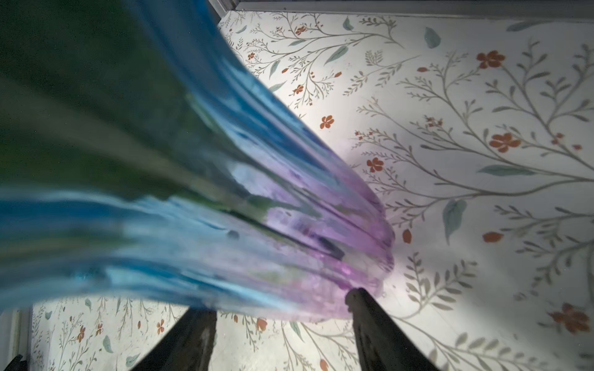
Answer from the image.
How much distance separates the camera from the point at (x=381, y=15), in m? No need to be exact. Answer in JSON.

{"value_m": 0.26}

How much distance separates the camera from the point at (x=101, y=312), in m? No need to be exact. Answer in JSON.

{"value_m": 0.31}

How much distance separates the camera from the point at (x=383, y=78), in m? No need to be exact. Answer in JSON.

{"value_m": 0.22}

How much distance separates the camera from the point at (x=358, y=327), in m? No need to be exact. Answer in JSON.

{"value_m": 0.09}

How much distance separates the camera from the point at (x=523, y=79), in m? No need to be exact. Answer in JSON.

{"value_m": 0.16}

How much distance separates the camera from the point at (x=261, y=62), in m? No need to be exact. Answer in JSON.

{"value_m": 0.34}

